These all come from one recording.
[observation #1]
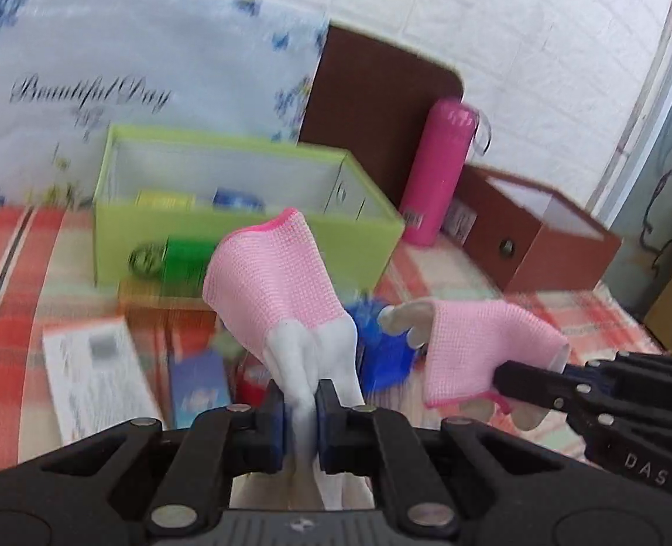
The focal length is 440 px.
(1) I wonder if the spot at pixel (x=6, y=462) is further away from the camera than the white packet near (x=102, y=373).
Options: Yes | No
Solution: No
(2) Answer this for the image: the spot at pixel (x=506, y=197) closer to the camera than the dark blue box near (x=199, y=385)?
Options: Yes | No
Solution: No
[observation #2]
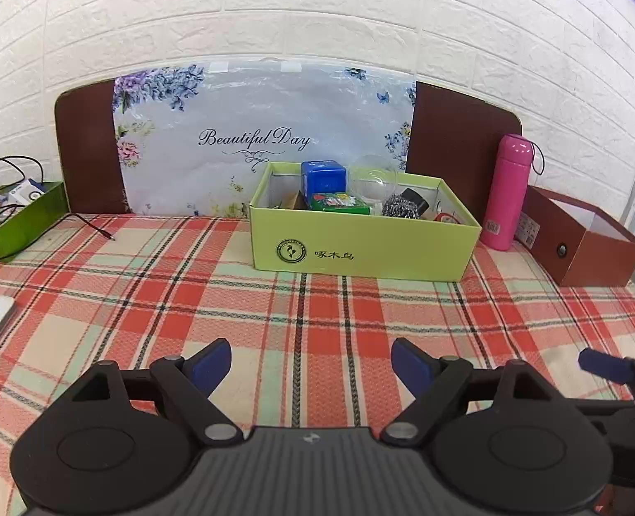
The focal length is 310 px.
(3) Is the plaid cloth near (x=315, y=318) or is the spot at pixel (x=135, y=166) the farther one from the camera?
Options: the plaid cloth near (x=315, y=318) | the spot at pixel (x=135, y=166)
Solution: the spot at pixel (x=135, y=166)
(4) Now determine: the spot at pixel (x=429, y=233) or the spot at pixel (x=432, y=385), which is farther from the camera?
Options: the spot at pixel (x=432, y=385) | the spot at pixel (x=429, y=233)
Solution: the spot at pixel (x=429, y=233)
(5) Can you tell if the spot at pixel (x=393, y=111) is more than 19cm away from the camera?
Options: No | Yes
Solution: Yes
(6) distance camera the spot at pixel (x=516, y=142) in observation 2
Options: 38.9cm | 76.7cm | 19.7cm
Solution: 38.9cm
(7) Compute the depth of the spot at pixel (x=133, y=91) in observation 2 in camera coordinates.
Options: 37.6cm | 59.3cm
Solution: 37.6cm
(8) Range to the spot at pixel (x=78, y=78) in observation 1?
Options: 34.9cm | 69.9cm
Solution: 34.9cm
